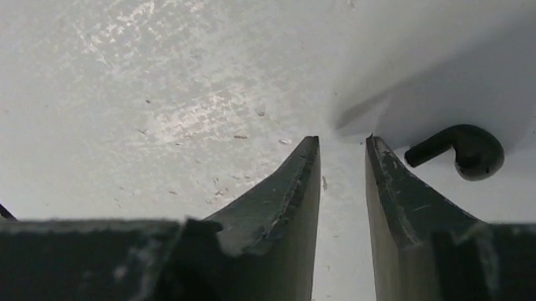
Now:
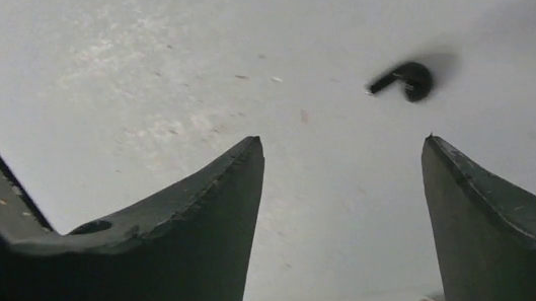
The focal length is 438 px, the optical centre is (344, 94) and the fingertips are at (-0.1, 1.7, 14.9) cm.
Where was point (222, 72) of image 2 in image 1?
[217, 131]
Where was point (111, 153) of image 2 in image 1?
[113, 208]
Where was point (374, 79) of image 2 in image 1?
[413, 146]
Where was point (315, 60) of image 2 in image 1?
[332, 120]
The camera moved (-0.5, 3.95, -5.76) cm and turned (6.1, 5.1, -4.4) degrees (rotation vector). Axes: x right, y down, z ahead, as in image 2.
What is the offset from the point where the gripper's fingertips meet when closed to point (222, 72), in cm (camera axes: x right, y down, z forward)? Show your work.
Match in image 1: (217, 131)
Lens distortion: small
Corrected for the turn = (217, 131) rotated by (-6.1, -5.1, 4.4) degrees = (167, 169)
Parallax in y = 169 - 72 = 97 px
Pixels from centre = 169 - 94 = 75 px
Depth = (focal length · move down - pixels from centre · move ahead) / parallax = (438 · 3.95 - 75 · (-5.76)) / 97 = (1730.1 - (-432)) / 97 = 2162.1 / 97 = 22.3 cm
Right of the camera = (x - centre x) · depth / focal length = (222 - 344) · 22.3 / 438 = -6.2 cm
Down from the camera = (y - centre y) · depth / focal length = (72 - 94) · 22.3 / 438 = -1.1 cm
From the fingertips = (right, down, depth) - fingertips = (-6.2, -1.1, 22.3) - (-0.1, 1.7, 14.9) = (-6.1, -2.8, 7.4) cm
Between the fingers? no
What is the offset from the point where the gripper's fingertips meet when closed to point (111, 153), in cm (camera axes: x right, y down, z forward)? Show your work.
Match in image 1: (113, 208)
Lens distortion: small
Corrected for the turn = (113, 208) rotated by (-6.1, -5.1, 4.4) degrees = (41, 246)
Parallax in y = 246 - 153 = 93 px
Pixels from centre = 246 - 94 = 152 px
Depth = (focal length · move down - pixels from centre · move ahead) / parallax = (438 · 3.95 - 152 · (-5.76)) / 93 = (1730.1 - (-875.52)) / 93 = 2605.62 / 93 = 28.0 cm
Right of the camera ≈ -15.0 cm
Down from the camera ≈ 3.8 cm
From the fingertips = (right, down, depth) - fingertips = (-15.0, 3.8, 28.0) - (-0.1, 1.7, 14.9) = (-14.9, 2.1, 13.1) cm
Between the fingers? no
